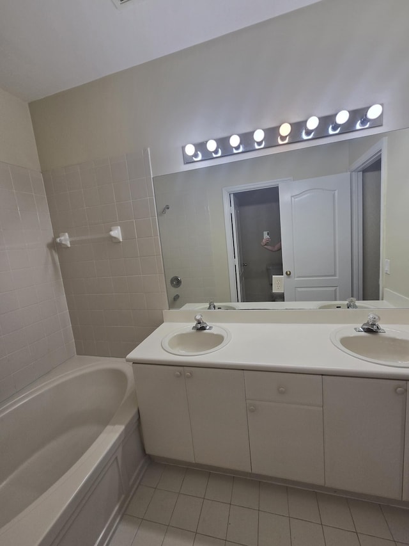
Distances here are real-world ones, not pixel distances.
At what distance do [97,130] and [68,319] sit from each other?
144cm

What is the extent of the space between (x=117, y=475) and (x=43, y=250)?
1.51 meters

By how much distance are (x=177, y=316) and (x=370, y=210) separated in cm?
131

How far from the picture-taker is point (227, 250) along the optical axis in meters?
1.48

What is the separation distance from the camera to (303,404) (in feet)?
3.24

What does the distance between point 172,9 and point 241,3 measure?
0.34m

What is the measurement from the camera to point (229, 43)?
125 cm

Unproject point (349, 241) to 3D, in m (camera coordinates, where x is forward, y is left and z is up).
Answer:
(1.26, -0.81, 0.18)

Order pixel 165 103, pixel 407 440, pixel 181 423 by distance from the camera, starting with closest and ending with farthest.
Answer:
1. pixel 407 440
2. pixel 181 423
3. pixel 165 103

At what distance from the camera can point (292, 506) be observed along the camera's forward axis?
1.08 meters

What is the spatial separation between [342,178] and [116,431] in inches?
69.9

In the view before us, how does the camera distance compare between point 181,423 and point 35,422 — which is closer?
point 181,423

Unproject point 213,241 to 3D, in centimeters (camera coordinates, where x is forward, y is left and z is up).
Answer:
(150, -6, 21)

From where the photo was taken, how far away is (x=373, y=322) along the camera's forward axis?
3.72 ft

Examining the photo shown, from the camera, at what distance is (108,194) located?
62.6 inches

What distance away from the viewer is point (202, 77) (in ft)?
4.34

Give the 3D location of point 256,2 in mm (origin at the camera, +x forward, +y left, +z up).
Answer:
(1095, -253, 1309)

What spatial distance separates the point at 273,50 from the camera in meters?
1.20

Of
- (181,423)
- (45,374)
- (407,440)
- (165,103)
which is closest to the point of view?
(407,440)

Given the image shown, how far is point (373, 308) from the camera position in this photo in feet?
4.16

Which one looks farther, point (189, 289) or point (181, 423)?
point (189, 289)

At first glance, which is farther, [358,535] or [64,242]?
[64,242]

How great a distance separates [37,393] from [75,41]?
2.07 meters
